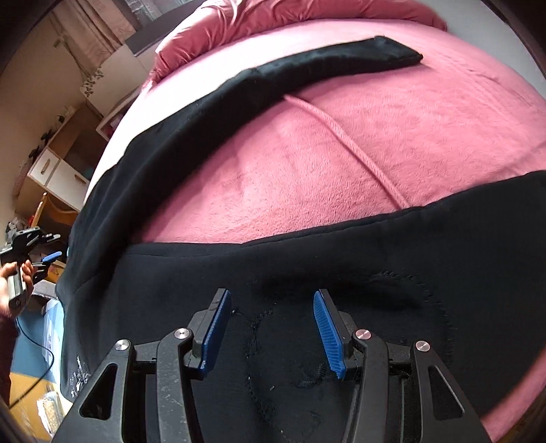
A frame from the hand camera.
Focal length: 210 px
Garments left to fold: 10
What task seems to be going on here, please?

It looks as though a dark garment spread out on a bed is being handled, perhaps to fold it.

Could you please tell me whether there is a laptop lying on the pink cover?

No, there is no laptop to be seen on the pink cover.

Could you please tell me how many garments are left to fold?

There are 10 garments left to fold.

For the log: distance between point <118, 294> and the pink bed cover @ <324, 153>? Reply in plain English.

Somewhere around 24.7 cm.

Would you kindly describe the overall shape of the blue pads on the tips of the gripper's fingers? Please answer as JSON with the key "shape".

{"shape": "long and narrow, roughly rectangular"}

